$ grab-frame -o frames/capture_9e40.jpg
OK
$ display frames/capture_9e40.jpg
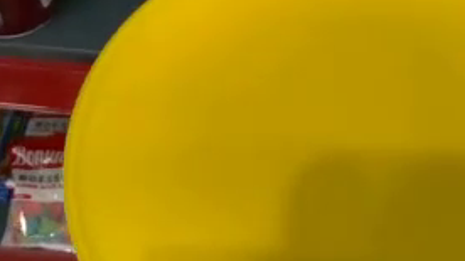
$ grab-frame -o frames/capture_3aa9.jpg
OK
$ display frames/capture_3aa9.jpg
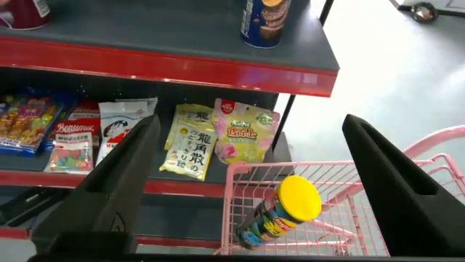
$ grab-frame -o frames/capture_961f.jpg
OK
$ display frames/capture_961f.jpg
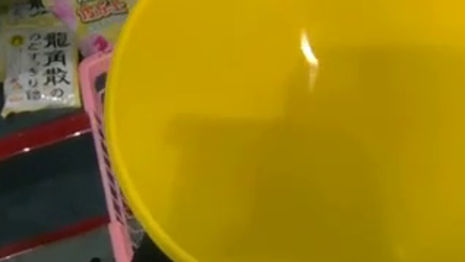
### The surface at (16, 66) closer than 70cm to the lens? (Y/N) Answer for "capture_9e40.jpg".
Y

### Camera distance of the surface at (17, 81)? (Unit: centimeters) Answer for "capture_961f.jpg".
around 86.5cm

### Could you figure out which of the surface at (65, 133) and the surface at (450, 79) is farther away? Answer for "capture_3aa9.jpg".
the surface at (450, 79)

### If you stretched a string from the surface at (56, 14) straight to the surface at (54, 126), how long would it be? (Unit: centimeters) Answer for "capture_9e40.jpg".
around 45.2cm

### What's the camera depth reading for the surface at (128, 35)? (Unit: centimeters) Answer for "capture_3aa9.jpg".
around 36.7cm

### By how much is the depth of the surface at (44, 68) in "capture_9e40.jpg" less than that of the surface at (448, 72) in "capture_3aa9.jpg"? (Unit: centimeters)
188.8cm

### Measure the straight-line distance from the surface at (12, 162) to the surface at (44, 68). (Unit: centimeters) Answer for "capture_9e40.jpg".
around 44.8cm

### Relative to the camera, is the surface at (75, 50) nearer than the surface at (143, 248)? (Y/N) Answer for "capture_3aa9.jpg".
Y

